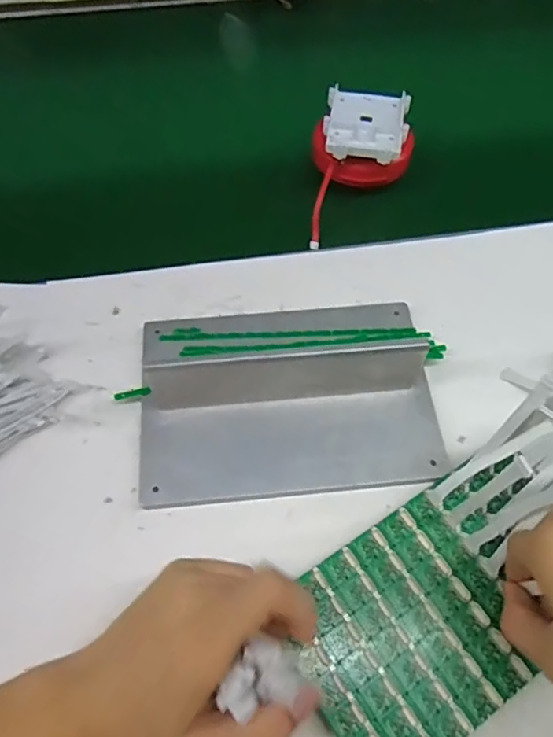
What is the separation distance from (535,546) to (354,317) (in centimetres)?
21.6

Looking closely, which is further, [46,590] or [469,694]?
[46,590]

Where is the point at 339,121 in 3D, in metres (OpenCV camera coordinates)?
(0.053, -0.208, 0.466)

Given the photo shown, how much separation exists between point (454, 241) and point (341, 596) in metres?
0.29

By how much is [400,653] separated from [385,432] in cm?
13.1

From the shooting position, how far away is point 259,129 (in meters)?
0.86

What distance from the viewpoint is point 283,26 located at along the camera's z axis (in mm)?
749

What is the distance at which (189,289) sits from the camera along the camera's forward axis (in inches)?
17.00

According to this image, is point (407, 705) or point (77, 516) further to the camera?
point (77, 516)

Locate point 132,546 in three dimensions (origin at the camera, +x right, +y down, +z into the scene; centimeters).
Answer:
(-8.9, 11.0, 33.7)

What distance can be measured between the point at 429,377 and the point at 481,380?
0.04 m

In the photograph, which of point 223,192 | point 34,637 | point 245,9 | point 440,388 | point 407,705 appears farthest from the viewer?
point 223,192

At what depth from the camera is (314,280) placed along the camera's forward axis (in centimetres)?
43.2

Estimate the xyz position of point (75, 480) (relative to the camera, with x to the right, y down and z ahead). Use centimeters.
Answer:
(-12.7, 7.1, 34.6)

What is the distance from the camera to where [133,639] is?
0.26 metres

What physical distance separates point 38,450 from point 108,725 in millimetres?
172

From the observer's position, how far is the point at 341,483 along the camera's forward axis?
352 millimetres

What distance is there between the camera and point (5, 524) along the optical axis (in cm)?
33.5

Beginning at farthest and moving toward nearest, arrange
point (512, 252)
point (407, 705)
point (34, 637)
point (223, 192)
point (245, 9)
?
point (223, 192) → point (245, 9) → point (512, 252) → point (34, 637) → point (407, 705)

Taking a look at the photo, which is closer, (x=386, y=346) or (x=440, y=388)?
(x=386, y=346)

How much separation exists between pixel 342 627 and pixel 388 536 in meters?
0.06

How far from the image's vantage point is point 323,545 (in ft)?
1.09

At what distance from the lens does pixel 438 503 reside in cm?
33.2
